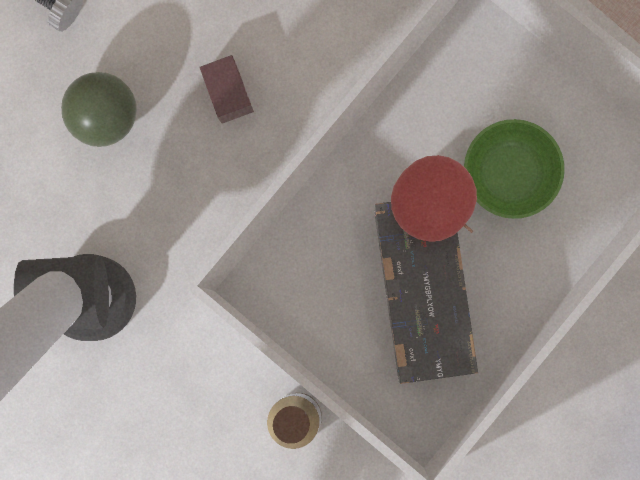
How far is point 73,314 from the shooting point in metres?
0.953

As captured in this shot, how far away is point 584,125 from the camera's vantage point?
1.129 meters

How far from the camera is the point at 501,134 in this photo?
1.116 meters

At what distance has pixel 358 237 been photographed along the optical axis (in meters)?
1.128

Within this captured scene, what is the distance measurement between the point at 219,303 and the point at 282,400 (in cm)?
10.1

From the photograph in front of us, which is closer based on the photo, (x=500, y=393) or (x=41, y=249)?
(x=500, y=393)

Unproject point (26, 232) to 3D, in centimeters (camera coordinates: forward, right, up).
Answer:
(114.2, -26.9, 0.7)

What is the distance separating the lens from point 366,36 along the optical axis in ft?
3.756

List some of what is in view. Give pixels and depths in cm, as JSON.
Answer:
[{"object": "bottle", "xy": [294, 420], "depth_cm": 102.0}, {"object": "box", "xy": [425, 303], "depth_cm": 106.1}]

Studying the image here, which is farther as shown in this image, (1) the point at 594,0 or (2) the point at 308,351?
(1) the point at 594,0

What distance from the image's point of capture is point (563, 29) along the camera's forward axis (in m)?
1.064

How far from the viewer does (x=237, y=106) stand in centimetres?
110.9

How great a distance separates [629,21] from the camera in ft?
5.877

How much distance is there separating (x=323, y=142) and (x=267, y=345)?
7.01 inches

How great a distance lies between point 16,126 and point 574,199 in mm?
515

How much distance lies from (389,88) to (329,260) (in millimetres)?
167

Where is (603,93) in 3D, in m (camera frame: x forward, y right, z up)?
(1.130, 0.257, 0.133)
